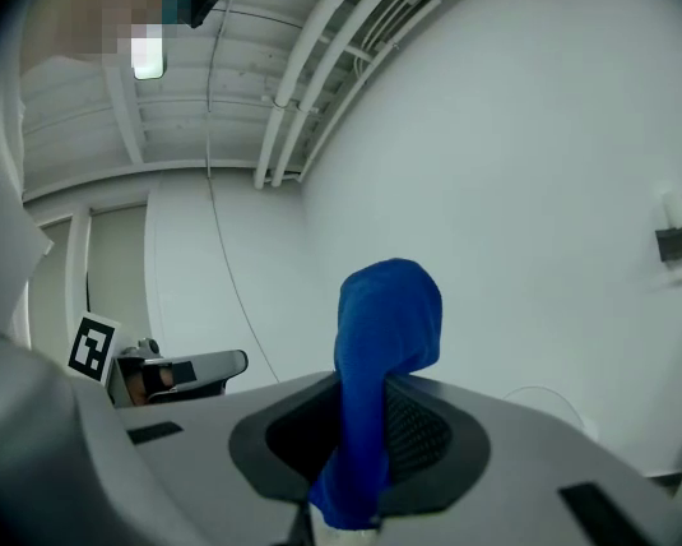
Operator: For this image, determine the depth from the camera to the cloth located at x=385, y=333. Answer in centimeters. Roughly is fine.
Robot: around 10 centimeters
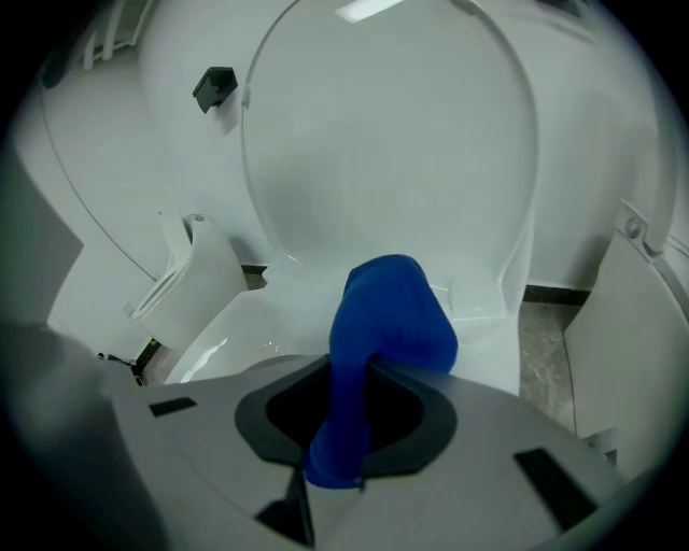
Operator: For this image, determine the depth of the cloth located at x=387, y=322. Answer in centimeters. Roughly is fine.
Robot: around 10 centimeters
